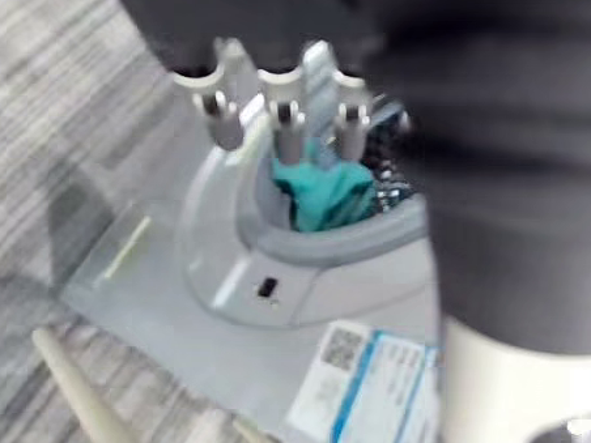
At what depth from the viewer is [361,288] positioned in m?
0.257

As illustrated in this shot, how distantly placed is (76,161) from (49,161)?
35 millimetres

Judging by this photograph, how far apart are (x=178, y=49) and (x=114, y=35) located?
2.079ft

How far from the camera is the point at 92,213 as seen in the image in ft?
2.008

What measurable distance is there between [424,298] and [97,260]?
47.2cm

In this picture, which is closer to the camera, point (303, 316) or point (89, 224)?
point (303, 316)

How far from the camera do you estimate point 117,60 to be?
62.9 centimetres

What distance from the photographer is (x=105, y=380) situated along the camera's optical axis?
2.069ft

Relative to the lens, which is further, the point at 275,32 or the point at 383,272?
the point at 383,272

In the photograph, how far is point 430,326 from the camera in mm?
202

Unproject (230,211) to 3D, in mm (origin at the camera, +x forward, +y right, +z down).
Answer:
(417, -68, -12)

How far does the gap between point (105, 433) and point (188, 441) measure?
18.52 inches

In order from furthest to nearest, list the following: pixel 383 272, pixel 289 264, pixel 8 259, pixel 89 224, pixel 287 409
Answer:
pixel 89 224 > pixel 8 259 > pixel 289 264 > pixel 383 272 > pixel 287 409

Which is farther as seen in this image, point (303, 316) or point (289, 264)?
point (289, 264)

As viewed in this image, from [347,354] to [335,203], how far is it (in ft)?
0.759

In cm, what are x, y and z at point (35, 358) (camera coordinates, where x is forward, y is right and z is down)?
(56.8, -36.6, 19.4)

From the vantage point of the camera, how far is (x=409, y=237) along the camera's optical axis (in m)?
0.259

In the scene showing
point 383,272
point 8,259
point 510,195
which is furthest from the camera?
point 8,259

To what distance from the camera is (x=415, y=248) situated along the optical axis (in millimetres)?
252

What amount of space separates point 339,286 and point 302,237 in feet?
0.223

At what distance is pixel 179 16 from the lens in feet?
0.256

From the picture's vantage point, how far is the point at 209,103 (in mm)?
143

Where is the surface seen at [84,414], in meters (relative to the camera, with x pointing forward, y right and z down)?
(0.362, -0.192, 0.176)
